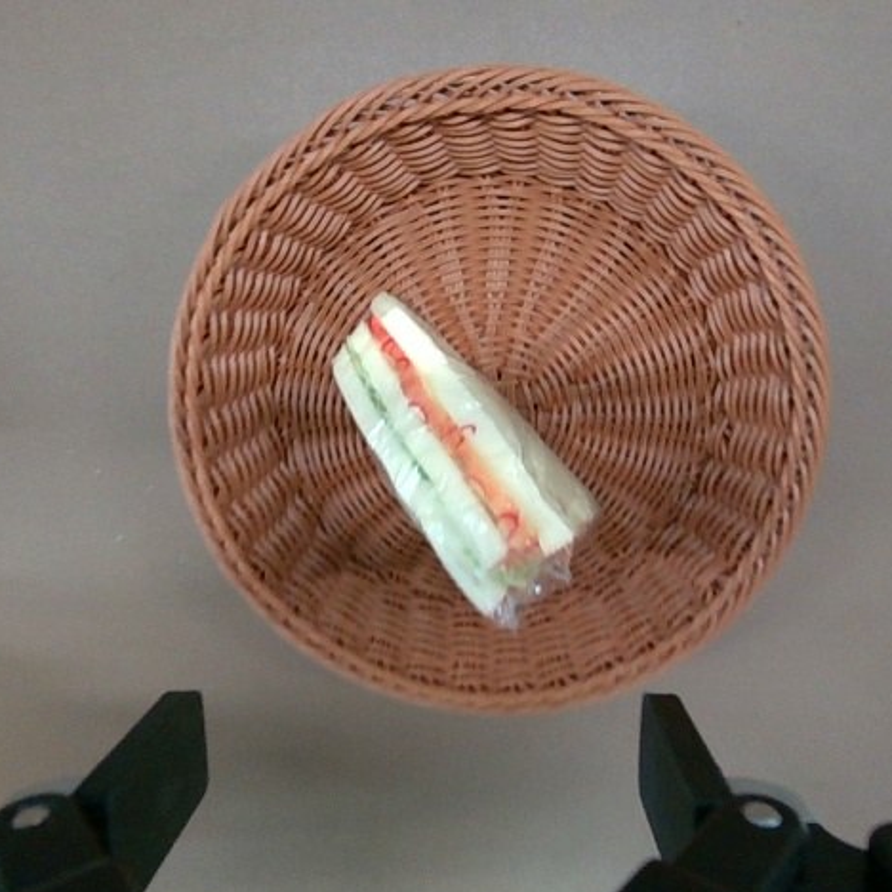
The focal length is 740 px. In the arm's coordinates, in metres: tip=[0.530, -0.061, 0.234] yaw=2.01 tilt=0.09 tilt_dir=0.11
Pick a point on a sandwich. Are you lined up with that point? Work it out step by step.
Sandwich: pixel (458, 454)
Going straight down, the gripper lands at: (458, 527)
Offset right in the picture: about 0.000 m
Offset up in the picture: about 0.023 m
Picture right, in the arm's axes = (cos(yaw), sin(yaw)) = (cos(2.01), sin(2.01)) = (-0.425, 0.905)
Picture up, in the arm's axes = (-sin(yaw), cos(yaw)) = (-0.905, -0.425)
Move = offset right * picture right + offset up * picture up = 0.000 * (-0.425, 0.905) + 0.023 * (-0.905, -0.425) = (-0.021, -0.010) m
Goal = tip + move = (0.530, -0.061) + (-0.021, -0.010) = (0.509, -0.071) m
Distance to move = sqrt((-0.021)^2 + (-0.010)^2) = 0.023 m
Lined up (within 0.02 m)? 0.023 >= 0.02, so no
